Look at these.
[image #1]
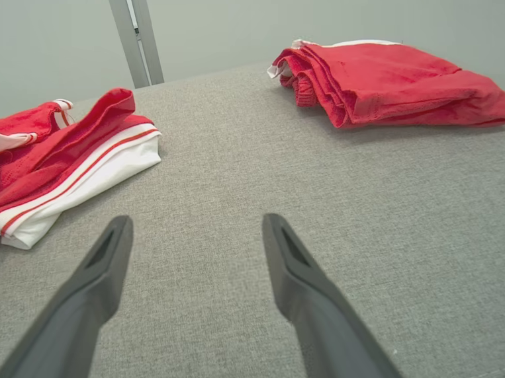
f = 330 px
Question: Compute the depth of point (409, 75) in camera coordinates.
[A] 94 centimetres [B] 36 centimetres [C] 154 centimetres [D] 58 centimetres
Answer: B

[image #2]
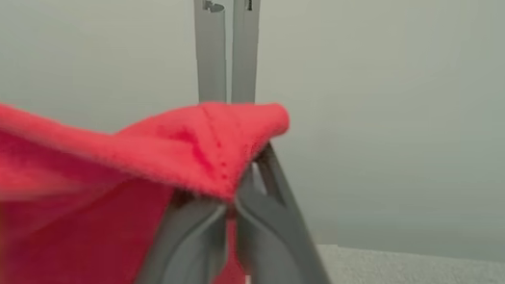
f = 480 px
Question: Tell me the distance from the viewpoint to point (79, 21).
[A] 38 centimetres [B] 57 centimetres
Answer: B

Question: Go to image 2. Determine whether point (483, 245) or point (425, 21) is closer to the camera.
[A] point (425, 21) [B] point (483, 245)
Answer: A

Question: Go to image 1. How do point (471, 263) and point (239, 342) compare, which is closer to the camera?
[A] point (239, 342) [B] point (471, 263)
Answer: A

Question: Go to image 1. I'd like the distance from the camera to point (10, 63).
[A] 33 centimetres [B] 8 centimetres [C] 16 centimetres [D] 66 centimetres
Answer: D

